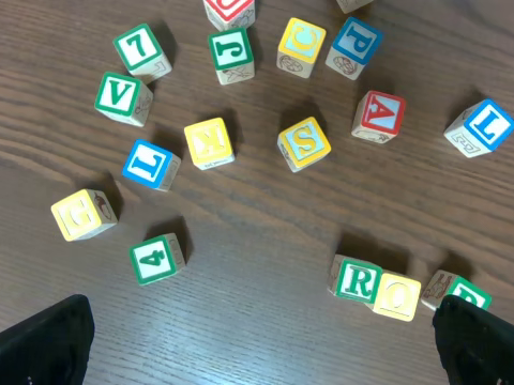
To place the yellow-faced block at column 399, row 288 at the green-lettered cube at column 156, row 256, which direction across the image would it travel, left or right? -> left
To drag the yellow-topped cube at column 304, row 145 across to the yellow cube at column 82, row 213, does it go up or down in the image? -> down
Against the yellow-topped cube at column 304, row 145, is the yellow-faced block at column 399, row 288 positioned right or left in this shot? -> right
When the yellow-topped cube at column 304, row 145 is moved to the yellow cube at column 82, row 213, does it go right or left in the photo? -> left
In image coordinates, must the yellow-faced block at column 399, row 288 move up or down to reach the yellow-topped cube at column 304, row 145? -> up
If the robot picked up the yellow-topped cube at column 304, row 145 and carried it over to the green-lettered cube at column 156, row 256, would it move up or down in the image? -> down
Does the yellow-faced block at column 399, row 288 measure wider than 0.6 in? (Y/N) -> Y
